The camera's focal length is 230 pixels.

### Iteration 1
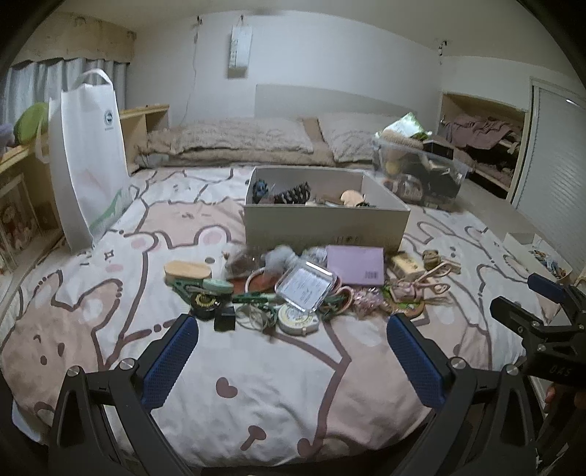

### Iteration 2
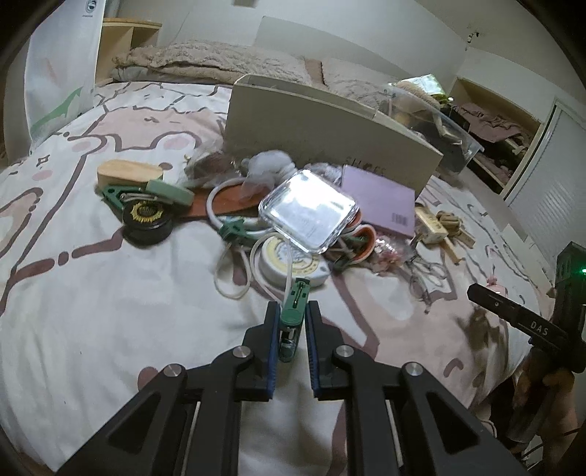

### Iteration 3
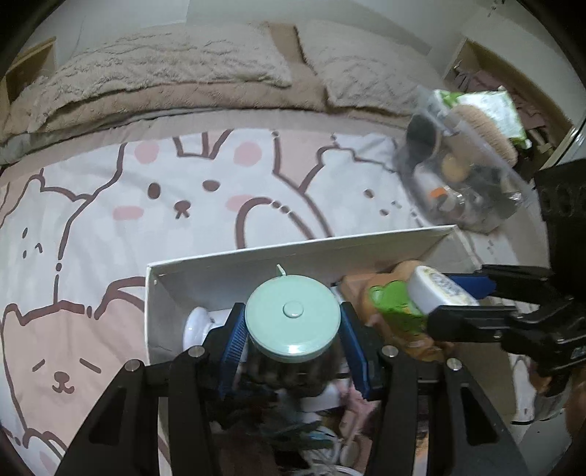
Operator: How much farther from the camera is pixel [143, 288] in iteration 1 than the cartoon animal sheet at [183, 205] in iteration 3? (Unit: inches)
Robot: 2.1 in.
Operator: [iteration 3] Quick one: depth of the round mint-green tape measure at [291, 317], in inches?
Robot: Roughly 4.2 in.
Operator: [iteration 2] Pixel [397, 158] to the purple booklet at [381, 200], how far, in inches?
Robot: Roughly 3.5 in.
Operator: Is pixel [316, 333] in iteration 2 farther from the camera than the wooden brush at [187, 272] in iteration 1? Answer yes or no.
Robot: No.
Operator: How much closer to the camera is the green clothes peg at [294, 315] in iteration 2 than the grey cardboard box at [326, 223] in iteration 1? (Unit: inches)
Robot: 10.7 in.
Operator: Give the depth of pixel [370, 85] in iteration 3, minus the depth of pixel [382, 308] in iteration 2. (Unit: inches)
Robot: 11.9 in.
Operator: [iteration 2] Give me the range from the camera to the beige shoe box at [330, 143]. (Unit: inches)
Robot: Roughly 9.7 in.
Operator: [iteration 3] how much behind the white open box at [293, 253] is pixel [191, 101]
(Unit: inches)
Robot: Roughly 8.5 in.
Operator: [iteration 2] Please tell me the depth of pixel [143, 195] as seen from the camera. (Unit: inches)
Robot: Roughly 6.6 in.
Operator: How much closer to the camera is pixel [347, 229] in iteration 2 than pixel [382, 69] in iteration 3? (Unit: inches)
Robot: 10.6 in.
